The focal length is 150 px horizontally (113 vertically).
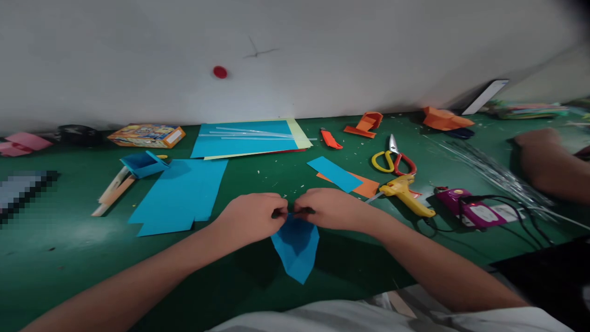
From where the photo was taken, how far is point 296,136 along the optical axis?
48.6cm

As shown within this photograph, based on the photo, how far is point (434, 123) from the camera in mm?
575

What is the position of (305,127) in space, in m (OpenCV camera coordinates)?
(0.038, -0.179, 0.532)

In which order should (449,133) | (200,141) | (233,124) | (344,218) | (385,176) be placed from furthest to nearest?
(449,133) > (233,124) > (200,141) > (385,176) > (344,218)

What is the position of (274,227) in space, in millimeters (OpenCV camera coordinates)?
(-29, 115, 205)

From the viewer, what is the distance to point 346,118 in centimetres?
61.6

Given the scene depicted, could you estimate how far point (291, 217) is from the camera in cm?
27.1

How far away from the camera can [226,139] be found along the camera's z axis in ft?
1.476

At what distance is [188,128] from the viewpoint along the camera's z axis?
19.12 inches

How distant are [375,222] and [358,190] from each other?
16.3cm

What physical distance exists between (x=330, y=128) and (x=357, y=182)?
293 mm

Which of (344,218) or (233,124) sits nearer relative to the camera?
(344,218)

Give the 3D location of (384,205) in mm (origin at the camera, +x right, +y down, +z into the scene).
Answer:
(199, 117, 338)

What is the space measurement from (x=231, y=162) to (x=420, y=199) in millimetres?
472

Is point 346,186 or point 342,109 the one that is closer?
point 346,186

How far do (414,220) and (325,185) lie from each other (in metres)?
0.198

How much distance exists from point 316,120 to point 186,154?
1.509 ft

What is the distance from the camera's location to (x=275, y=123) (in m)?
0.536

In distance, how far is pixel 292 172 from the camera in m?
0.387

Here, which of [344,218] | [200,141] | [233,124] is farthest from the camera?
[233,124]

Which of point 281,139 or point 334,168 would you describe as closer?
point 334,168

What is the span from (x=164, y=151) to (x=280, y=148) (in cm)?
33.4

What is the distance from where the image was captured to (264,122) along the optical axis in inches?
21.04
